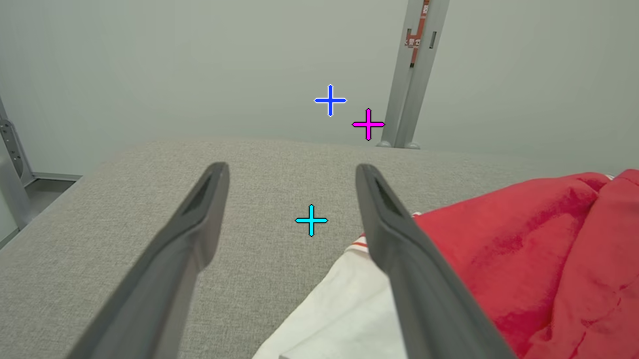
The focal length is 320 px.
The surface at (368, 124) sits 778 mm from the camera.
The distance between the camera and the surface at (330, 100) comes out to 738 mm.
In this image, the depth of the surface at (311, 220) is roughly 313 mm.
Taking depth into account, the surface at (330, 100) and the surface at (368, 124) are 114 mm apart.
